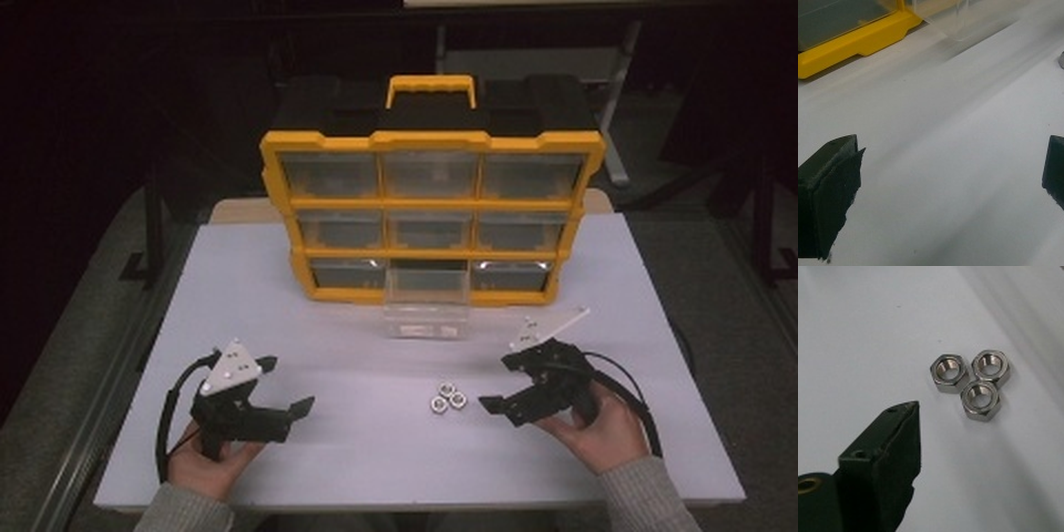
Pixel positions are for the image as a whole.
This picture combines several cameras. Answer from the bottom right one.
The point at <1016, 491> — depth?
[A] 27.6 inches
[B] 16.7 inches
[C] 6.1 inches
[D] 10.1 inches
[C]

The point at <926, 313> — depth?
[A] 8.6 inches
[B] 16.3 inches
[A]

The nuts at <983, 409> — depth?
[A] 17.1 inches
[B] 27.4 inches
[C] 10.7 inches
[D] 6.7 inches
[D]

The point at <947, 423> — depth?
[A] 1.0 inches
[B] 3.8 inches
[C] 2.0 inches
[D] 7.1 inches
[D]

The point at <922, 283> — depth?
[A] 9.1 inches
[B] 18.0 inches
[A]

